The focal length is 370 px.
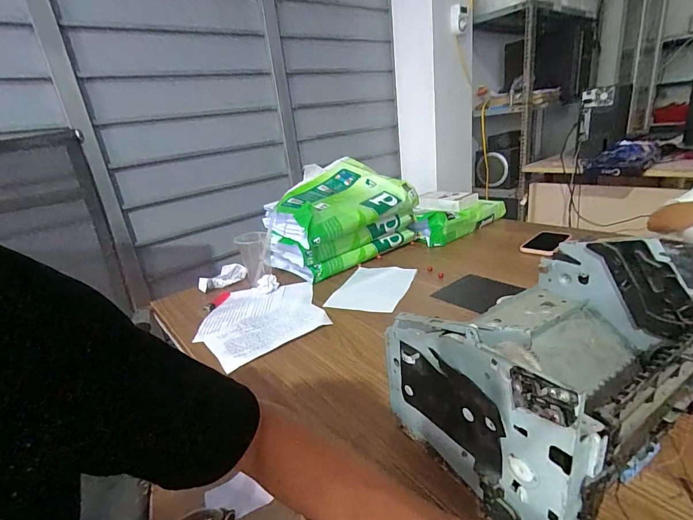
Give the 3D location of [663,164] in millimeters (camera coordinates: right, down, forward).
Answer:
(1331, -402, 1534)

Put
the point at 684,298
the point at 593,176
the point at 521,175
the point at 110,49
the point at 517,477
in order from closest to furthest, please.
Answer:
the point at 517,477 < the point at 684,298 < the point at 110,49 < the point at 593,176 < the point at 521,175

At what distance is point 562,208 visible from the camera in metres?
1.821

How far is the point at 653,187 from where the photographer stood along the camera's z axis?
1.563 m

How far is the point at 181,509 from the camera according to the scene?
1.101 m

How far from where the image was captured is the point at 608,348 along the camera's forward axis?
447 millimetres

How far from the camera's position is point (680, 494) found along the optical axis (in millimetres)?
331

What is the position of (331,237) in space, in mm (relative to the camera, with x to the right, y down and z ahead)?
(-32, -50, 797)

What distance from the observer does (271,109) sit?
140.9 cm

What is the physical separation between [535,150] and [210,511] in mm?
2731

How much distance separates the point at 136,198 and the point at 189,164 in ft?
0.718

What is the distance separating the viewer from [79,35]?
3.676 ft

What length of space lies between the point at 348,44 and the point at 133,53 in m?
0.797

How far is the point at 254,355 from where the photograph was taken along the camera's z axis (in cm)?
60.0

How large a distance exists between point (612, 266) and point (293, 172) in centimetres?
124.4

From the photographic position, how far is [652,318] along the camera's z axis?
16.77 inches

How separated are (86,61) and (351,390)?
1.338 meters

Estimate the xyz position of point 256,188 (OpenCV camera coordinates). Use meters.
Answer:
(-0.359, -0.287, 1.466)

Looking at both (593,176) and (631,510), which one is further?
(593,176)

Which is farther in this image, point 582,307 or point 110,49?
point 110,49

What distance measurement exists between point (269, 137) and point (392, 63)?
70.8 cm

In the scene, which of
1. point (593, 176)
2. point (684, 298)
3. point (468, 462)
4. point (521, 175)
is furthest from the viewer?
point (521, 175)

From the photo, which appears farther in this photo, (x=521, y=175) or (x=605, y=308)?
(x=521, y=175)
